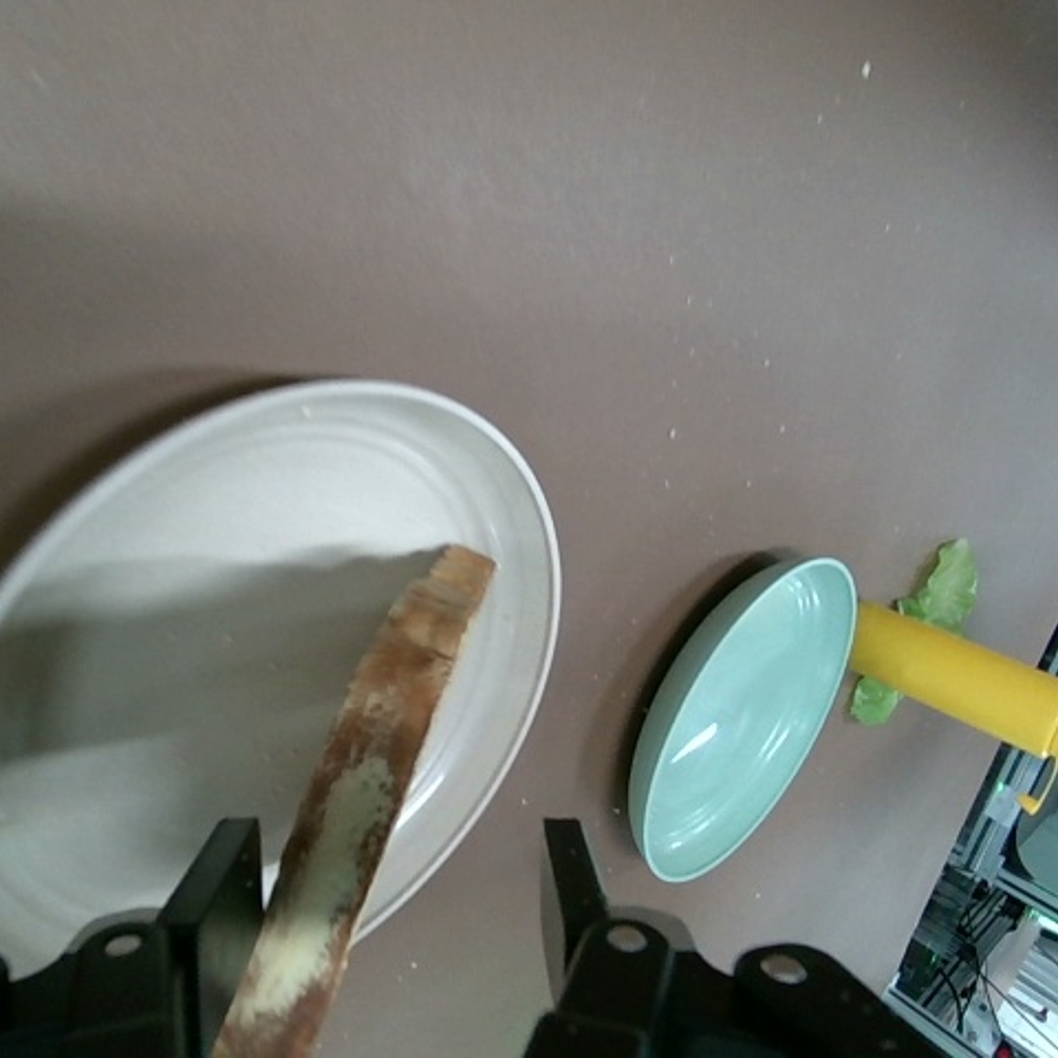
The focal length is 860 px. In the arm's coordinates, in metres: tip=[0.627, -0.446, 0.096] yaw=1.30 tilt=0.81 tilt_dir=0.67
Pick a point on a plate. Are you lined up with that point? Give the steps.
Plate: at (146, 682)
Where the gripper would land if lowered straight down: (340, 801)
Error right in the image ≈ -0.010 m
Error up in the image ≈ -0.011 m (measured in the arm's xy plane; from this camera angle, the point appears above the landing spot)
Image right, in the arm's axes = (cos(yaw), sin(yaw)) = (cos(1.30), sin(1.30)) = (0.267, 0.964)
Image up, in the arm's axes = (-sin(yaw), cos(yaw)) = (-0.964, 0.267)
Move = error right * image right + error up * image up = -0.010 * (0.267, 0.964) + (-0.011) * (-0.964, 0.267) = (0.008, -0.013) m
Goal = tip + move = (0.627, -0.446) + (0.008, -0.013) = (0.635, -0.459) m
Length of the move = sqrt(0.008^2 + (-0.013)^2) = 0.015 m
Lined up (within 0.02 m)? 0.015 < 0.02, so yes
